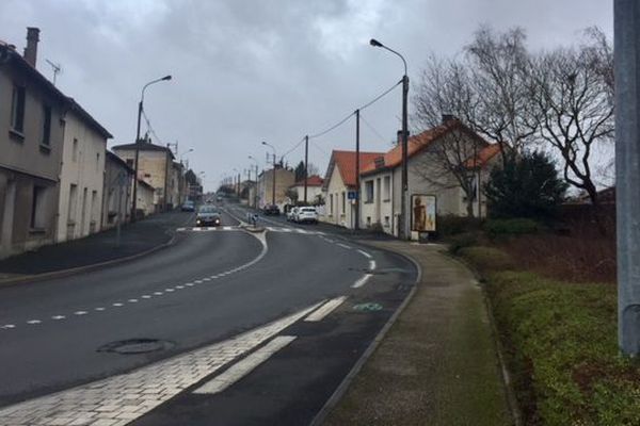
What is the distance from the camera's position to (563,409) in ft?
13.8

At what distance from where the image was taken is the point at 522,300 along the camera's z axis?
8953 millimetres

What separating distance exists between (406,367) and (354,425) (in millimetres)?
2039

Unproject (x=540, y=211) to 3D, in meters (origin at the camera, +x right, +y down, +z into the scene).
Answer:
(9.36, -0.07, 26.56)

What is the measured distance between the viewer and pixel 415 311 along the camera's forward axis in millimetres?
11086

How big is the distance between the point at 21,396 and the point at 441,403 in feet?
13.0

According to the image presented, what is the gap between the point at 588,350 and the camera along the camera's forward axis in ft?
17.3

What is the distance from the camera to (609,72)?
25.7 metres

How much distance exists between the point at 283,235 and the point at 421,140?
34.2ft

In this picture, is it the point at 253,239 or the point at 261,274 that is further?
the point at 253,239

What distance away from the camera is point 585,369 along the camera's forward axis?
4.79 metres

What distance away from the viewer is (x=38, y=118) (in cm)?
2219

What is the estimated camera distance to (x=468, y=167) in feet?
124

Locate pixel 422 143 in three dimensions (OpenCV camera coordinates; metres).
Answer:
(6.33, -4.30, 38.44)

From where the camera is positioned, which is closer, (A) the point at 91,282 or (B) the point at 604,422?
(B) the point at 604,422

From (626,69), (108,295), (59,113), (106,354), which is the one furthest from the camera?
(59,113)

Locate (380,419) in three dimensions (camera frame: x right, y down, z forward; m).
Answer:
(0.49, 1.69, 5.13)

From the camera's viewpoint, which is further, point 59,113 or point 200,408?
point 59,113

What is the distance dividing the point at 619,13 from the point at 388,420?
400 centimetres

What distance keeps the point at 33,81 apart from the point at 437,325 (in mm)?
17393

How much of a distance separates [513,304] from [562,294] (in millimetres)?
862

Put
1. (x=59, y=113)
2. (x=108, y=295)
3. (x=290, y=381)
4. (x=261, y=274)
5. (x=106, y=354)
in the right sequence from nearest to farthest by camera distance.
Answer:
(x=290, y=381) < (x=106, y=354) < (x=108, y=295) < (x=261, y=274) < (x=59, y=113)

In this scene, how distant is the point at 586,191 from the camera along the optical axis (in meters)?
30.7
